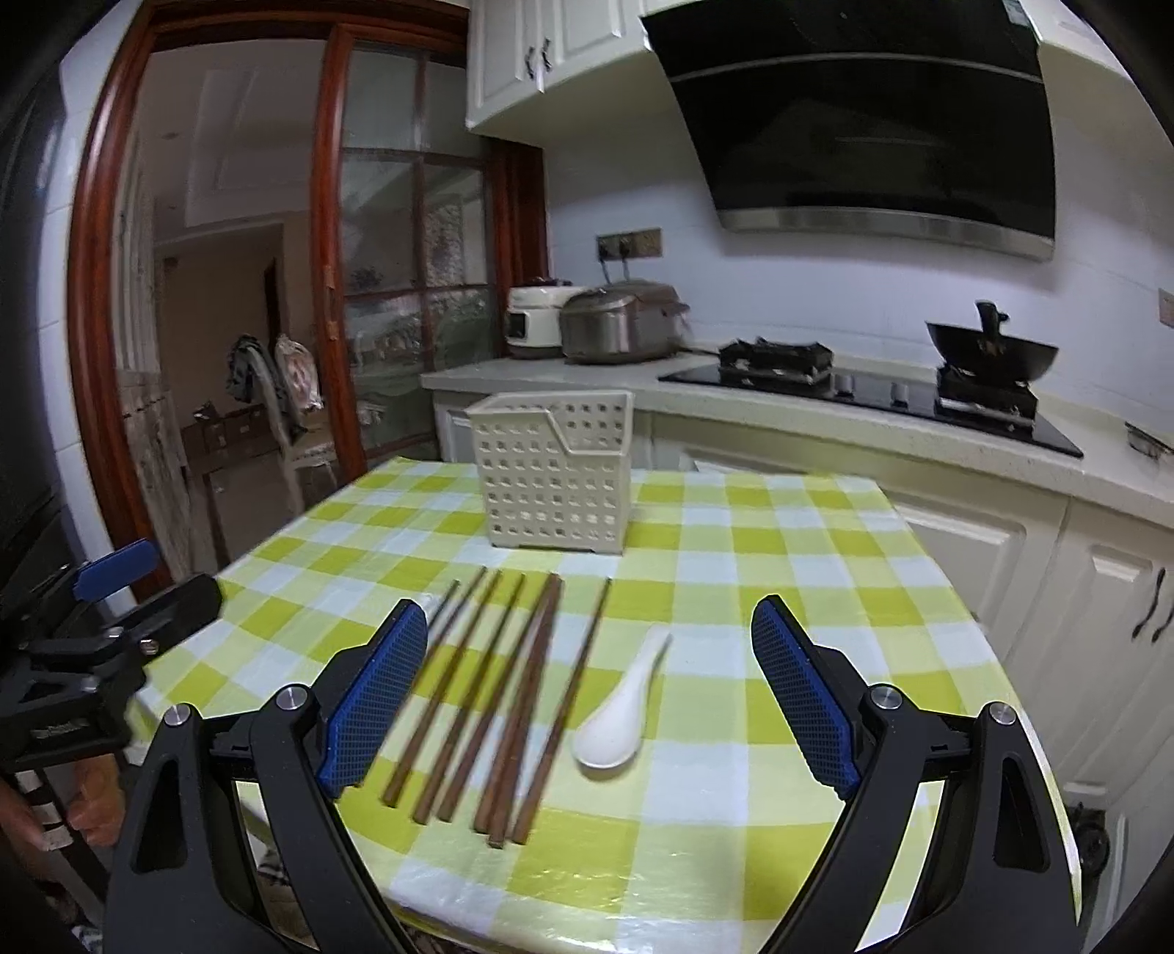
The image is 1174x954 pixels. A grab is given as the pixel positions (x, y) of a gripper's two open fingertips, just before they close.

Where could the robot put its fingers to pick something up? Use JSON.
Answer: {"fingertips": [[605, 685], [666, 702]]}

